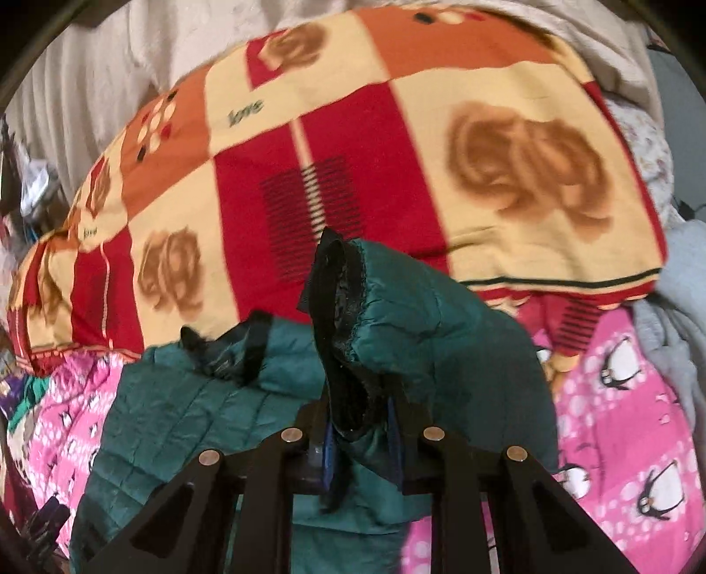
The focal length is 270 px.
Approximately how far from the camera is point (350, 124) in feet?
0.91

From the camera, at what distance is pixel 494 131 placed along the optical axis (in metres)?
0.23

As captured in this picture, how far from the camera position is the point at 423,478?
0.06 metres

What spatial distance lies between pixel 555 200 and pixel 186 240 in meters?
0.50

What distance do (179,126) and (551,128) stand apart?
554mm

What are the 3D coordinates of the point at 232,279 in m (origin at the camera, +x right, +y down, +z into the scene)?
(-0.167, -0.045, 0.341)

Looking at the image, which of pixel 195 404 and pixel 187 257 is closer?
pixel 195 404

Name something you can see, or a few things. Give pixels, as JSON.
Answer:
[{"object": "grey cloth", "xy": [680, 309]}, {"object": "black-lined cuff", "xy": [340, 283]}]

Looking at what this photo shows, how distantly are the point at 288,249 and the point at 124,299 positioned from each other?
412mm

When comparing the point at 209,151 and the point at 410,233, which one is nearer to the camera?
the point at 410,233

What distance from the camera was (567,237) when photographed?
21.8 cm

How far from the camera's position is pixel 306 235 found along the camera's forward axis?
0.31 metres

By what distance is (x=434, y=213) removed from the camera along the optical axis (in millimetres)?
275

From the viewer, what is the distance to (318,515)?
171 mm

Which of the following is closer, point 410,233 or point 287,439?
point 287,439

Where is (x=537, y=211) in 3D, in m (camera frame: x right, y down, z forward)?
(0.197, -0.110, 0.233)

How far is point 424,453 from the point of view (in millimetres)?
70

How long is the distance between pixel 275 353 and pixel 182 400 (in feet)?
0.45
